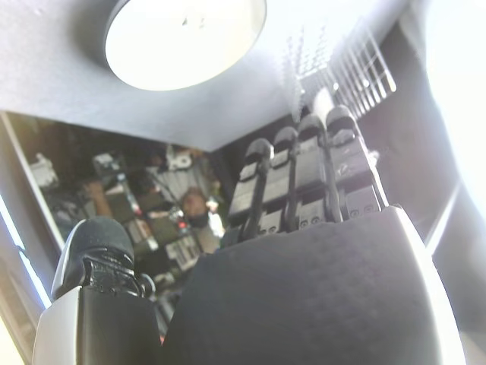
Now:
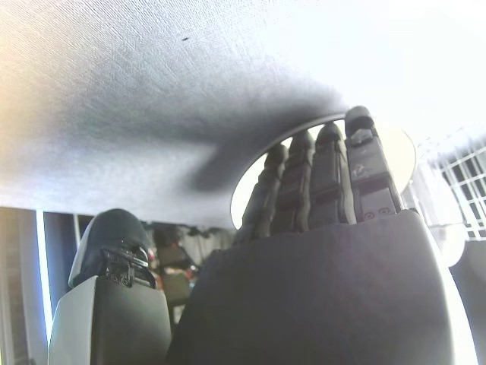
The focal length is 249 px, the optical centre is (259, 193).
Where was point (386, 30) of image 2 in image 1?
out of view
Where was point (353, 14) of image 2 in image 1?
out of view
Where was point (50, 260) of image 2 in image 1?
[3, 190]
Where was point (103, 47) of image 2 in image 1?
out of view
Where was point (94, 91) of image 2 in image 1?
out of view
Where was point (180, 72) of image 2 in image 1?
out of view
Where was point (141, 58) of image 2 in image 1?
out of view
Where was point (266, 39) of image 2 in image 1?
out of view
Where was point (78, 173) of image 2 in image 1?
out of view
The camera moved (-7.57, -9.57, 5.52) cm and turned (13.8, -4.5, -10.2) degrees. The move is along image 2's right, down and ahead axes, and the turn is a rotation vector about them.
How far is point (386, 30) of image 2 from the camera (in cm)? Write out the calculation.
Same point in image 1: out of view, so can't triangulate
Depth: about 11.7 cm
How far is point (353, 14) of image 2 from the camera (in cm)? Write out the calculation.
Same point in image 1: out of view, so can't triangulate
Depth: about 10.3 cm
